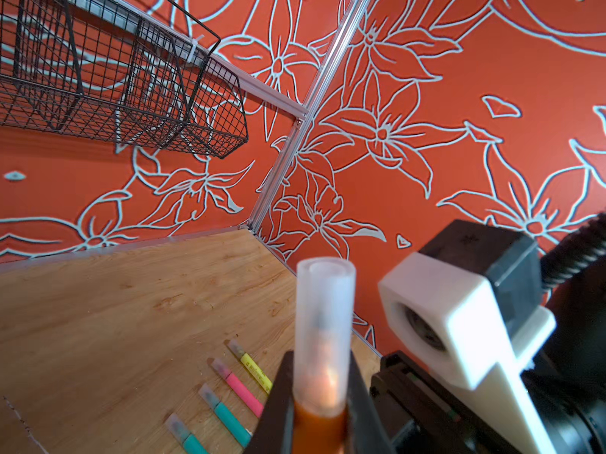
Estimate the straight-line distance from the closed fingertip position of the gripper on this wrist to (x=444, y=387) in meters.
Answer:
0.08

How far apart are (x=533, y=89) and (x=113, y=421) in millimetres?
903

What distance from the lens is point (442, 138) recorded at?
615 mm

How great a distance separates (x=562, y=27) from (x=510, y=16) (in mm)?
98

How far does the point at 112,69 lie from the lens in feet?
1.24

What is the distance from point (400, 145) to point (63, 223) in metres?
0.74

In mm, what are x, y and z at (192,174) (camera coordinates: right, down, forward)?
(-260, -118, 610)

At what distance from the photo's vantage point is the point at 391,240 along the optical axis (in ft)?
2.32

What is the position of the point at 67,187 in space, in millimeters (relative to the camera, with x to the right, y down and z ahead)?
(-390, -62, 437)

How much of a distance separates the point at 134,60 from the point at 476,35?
0.70 metres

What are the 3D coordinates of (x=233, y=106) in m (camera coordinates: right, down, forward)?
(-0.153, -0.253, 0.569)

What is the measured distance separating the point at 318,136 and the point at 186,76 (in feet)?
1.36

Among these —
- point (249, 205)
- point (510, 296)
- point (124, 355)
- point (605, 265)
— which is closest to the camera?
point (510, 296)

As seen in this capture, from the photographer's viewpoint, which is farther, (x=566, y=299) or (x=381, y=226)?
(x=381, y=226)

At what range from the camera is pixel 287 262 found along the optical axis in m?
0.89

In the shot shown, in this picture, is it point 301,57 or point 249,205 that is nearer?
point 301,57

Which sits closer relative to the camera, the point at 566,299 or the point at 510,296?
the point at 510,296

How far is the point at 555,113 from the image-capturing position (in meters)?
0.51

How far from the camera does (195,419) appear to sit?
37.3cm

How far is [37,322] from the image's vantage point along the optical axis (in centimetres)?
37.3

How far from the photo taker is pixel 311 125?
79.0 centimetres

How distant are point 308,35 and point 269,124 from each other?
22.6 centimetres

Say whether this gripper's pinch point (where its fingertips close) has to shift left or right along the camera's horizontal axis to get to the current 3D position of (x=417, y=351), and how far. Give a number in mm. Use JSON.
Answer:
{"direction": "right", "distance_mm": 38}

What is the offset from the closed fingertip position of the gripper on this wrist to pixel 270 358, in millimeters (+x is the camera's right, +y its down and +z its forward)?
(-65, 191, 413)

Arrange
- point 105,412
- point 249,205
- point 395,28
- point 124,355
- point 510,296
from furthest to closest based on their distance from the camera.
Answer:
point 249,205 > point 395,28 > point 124,355 > point 105,412 > point 510,296

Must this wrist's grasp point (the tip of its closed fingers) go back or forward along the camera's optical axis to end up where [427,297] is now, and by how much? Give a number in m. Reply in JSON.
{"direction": "back", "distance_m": 0.019}

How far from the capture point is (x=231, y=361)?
466mm
